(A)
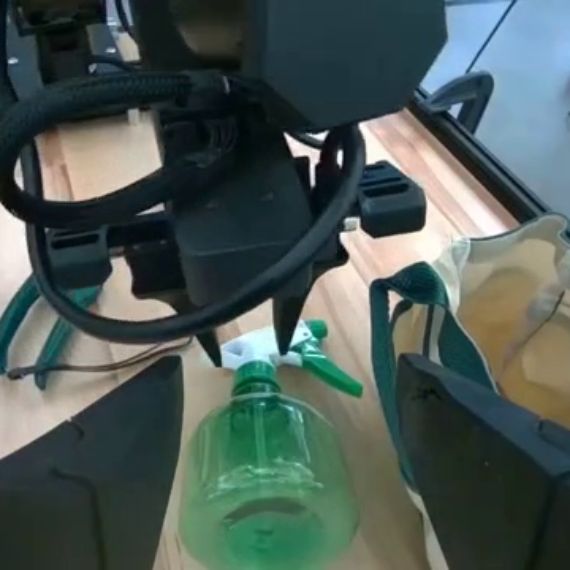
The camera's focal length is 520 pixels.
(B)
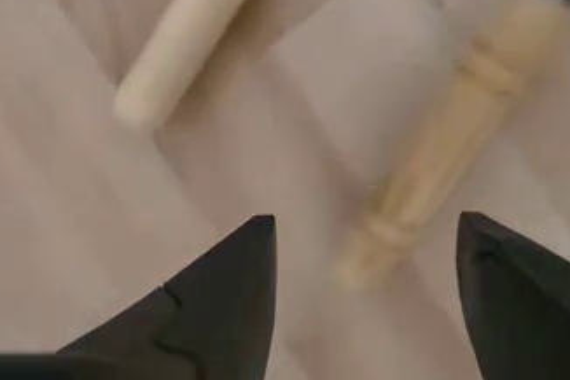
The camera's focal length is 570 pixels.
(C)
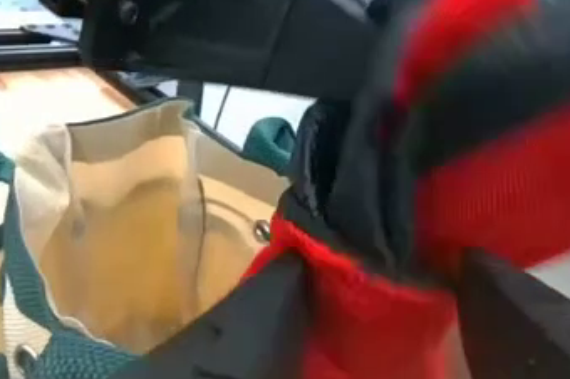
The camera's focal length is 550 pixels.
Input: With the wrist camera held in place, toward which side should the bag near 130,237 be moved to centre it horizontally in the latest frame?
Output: right
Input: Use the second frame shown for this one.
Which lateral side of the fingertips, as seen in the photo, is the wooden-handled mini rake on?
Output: right
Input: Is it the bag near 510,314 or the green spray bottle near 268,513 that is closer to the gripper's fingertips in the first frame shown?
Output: green spray bottle
